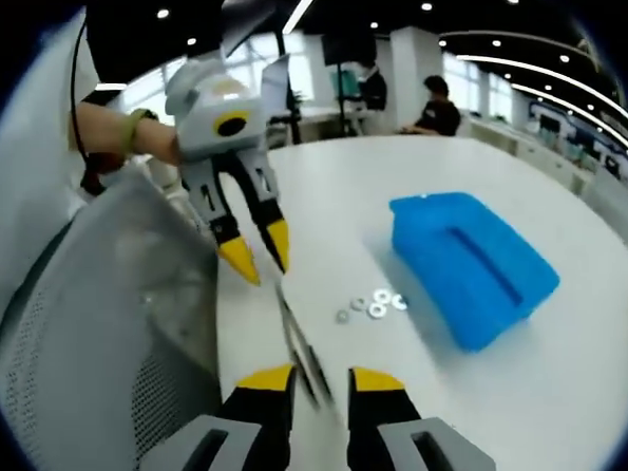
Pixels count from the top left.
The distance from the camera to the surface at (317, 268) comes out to 23.6 cm.
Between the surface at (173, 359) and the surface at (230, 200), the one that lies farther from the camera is the surface at (230, 200).
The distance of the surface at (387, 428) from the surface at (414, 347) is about 12.6 cm.
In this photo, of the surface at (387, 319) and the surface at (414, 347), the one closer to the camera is the surface at (414, 347).
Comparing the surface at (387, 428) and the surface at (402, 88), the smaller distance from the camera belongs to the surface at (387, 428).
